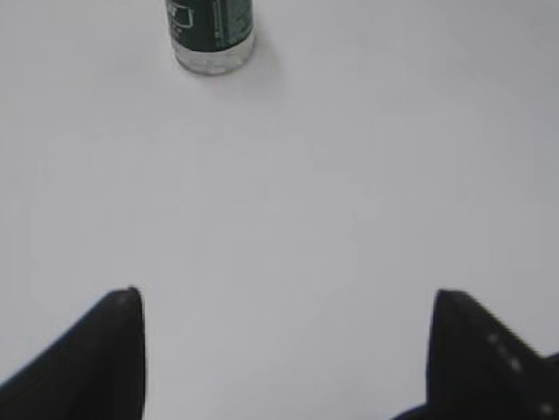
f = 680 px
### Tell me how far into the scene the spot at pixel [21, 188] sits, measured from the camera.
41.5 cm or so.

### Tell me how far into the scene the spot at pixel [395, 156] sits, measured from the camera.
43.0 cm or so.

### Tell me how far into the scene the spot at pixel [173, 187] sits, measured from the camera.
41.6 cm or so.

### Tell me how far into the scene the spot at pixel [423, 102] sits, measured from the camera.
45.5 cm or so.

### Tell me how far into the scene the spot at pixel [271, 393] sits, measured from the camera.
35.1 cm or so.

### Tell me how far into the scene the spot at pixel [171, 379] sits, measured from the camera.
35.3 cm or so.

